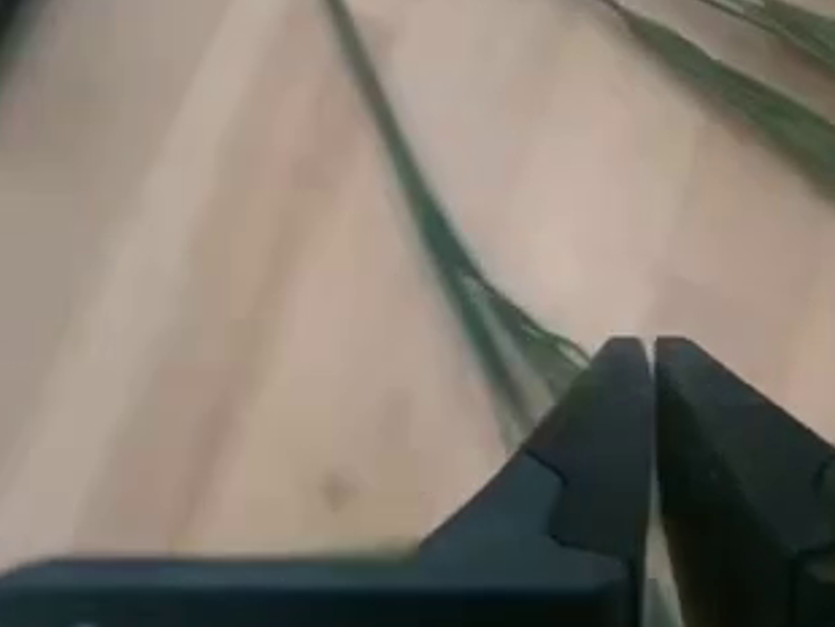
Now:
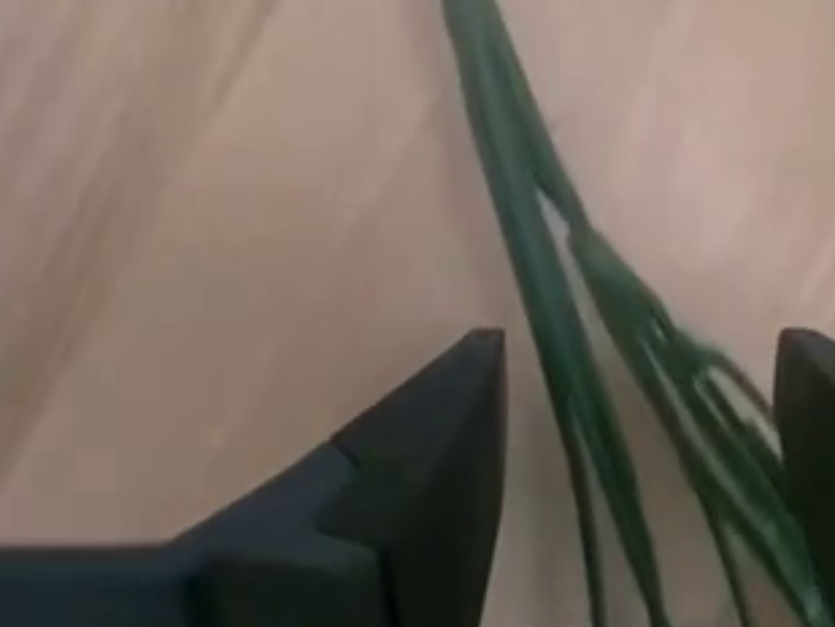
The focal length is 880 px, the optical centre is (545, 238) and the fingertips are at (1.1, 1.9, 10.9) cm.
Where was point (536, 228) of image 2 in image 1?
[466, 287]
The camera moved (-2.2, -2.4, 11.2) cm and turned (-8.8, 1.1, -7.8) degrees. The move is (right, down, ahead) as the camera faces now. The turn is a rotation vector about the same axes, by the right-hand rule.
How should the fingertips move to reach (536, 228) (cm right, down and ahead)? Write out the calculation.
Match in image 1: (466, 287)
Lens distortion: small
Corrected for the turn = (466, 287) rotated by (8.8, -1.1, 7.8) degrees = (452, 139)
Parallax in y = 139 - 228 = -89 px
Pixels from centre = 139 - 238 = -99 px
Depth = (focal length × move down - pixels from centre × move ahead) / parallax = (880 × (-2.4) - (-99) × 11.2) / (-89) = (-2112 - (-1108.8)) / (-89) = -1003.2 / (-89) = 11.3 cm
Right of the camera = (x - centre x) × depth / focal length = (536 - 545) × 11.3 / 880 = -0.1 cm
Down from the camera = (y - centre y) × depth / focal length = (228 - 238) × 11.3 / 880 = -0.1 cm
Offset = (right, down, depth) - fingertips = (-0.1, -0.1, 11.3) - (1.1, 1.9, 10.9) = (-1.2, -2.0, 0.4) cm
Between the fingers? maybe
